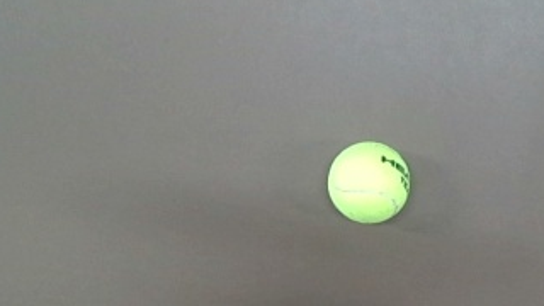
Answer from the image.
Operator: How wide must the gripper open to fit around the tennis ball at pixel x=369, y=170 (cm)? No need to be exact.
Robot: roughly 6 cm
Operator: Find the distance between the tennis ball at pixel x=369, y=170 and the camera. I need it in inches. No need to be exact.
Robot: It's about 20 in away.
